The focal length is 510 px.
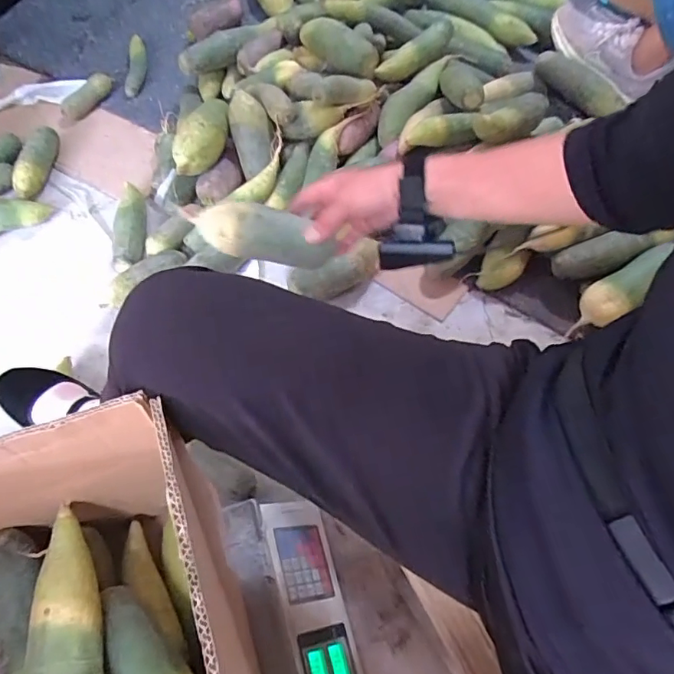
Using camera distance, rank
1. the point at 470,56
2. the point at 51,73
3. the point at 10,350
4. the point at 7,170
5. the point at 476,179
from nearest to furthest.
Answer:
1. the point at 476,179
2. the point at 10,350
3. the point at 7,170
4. the point at 470,56
5. the point at 51,73

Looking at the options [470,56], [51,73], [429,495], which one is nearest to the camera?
[429,495]

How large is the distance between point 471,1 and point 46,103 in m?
1.05

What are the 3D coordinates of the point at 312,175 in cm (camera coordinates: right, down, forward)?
(-4.5, -30.0, 91.8)

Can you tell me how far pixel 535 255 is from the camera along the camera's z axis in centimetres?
84.6

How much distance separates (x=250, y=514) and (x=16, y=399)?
0.37 meters

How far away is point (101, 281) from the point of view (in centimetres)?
87.7

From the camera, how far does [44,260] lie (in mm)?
904

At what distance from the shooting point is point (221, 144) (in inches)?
35.78

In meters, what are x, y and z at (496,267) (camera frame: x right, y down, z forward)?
(0.254, -0.117, 0.858)

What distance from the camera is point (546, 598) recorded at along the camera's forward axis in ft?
0.98

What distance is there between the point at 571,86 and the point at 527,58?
14.7 centimetres

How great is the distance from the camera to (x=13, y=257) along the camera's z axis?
2.960ft

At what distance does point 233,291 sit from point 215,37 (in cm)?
86.6

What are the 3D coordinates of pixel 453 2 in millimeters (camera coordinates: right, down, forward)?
(274, -794, 1179)

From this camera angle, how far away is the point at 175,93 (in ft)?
3.69

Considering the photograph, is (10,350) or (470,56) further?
(470,56)

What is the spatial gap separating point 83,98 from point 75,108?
0.03 meters

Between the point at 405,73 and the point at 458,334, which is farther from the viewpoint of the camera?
the point at 405,73

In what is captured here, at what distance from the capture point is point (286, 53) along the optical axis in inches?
39.16

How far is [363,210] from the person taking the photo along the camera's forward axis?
0.51m

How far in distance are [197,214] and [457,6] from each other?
3.242ft

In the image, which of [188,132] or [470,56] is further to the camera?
[470,56]
